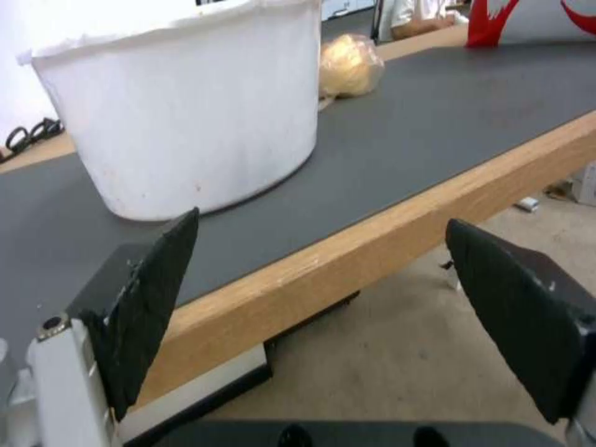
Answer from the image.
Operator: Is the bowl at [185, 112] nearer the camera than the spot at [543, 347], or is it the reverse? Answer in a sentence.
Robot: In the depth comparison of the bowl at [185, 112] and the spot at [543, 347], the closer one is the spot at [543, 347].
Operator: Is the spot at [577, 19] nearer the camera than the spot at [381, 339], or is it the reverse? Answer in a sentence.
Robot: In the depth comparison of the spot at [577, 19] and the spot at [381, 339], the closer one is the spot at [577, 19].
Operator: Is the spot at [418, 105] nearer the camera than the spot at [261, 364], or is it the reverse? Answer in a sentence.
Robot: In the depth comparison of the spot at [418, 105] and the spot at [261, 364], the closer one is the spot at [418, 105].
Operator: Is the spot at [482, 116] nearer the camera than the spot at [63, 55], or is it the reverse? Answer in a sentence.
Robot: In the depth comparison of the spot at [482, 116] and the spot at [63, 55], the closer one is the spot at [63, 55].
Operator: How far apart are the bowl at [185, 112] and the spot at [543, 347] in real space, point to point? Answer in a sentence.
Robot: A string stretched from the bowl at [185, 112] to the spot at [543, 347] would measure 6.9 in.
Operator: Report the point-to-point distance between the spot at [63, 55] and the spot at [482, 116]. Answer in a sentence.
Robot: The straight-line distance between the spot at [63, 55] and the spot at [482, 116] is 12.3 in.
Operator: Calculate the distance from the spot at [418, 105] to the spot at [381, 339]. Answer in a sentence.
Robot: A string stretched from the spot at [418, 105] to the spot at [381, 339] would measure 35.8 in.
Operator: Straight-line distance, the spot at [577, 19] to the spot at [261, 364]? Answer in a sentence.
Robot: The 3D distance between the spot at [577, 19] and the spot at [261, 364] comes to 39.7 in.
